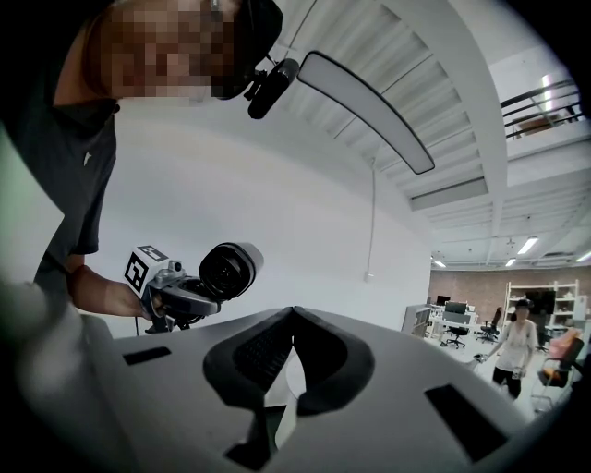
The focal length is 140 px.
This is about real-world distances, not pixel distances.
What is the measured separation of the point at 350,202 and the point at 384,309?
1100mm

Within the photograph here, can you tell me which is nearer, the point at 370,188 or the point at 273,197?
the point at 273,197

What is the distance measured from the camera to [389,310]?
119.0 cm

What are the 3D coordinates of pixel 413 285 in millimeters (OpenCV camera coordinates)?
(1513, 638, 1430)

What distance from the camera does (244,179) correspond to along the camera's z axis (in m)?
0.74

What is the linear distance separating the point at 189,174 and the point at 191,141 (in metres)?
0.23

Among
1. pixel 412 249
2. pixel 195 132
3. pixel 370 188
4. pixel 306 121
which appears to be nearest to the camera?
pixel 195 132

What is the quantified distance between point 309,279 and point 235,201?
0.63 m

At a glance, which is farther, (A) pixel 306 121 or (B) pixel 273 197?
(A) pixel 306 121

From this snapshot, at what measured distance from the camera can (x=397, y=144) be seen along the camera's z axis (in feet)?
2.11

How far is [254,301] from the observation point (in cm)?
70.7

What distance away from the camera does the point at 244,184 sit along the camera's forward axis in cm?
73.6

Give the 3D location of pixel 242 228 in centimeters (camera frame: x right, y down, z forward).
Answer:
(-28.4, -4.1, 71.6)

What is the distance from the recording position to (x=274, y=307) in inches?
29.54

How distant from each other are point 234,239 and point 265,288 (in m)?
0.32

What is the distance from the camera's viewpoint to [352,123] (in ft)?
2.84

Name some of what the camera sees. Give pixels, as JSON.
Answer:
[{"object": "brick wall", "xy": [480, 283]}, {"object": "person", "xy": [517, 340]}]

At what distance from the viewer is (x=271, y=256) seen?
2.514ft
